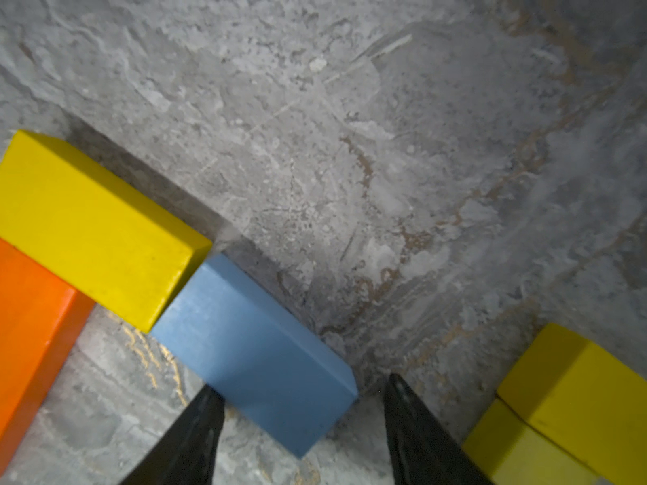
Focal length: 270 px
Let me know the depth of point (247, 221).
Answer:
9.2 cm
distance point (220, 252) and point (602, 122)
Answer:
13.2 cm
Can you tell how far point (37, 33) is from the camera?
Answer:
8.3 cm
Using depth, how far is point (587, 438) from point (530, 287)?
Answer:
4.3 cm
